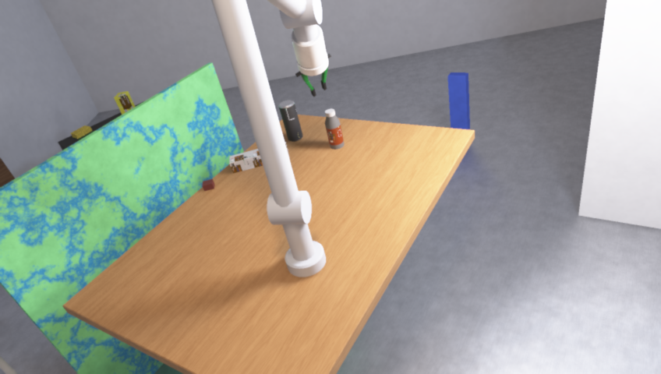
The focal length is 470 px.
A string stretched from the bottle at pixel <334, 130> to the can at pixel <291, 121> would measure 17.1 centimetres.
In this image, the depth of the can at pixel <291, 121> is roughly 154.0 centimetres.
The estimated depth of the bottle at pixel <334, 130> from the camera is 145.1 centimetres.
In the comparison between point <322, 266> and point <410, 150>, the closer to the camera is point <322, 266>.
